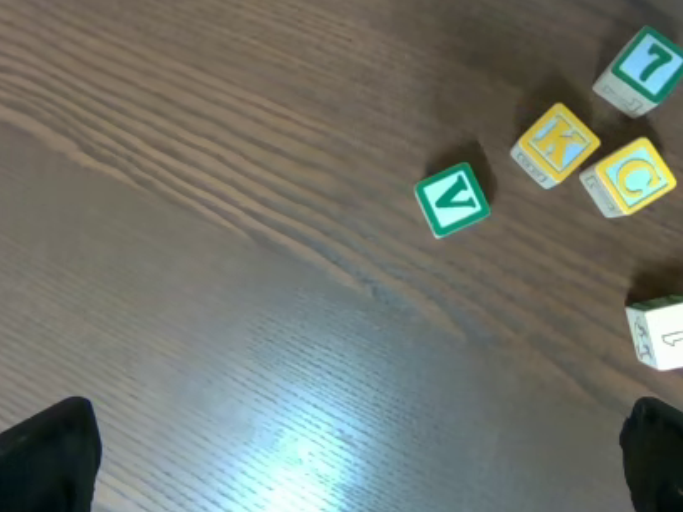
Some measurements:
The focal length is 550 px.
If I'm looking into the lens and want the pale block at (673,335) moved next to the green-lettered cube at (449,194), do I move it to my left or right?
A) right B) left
A
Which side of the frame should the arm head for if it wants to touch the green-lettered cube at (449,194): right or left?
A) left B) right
B
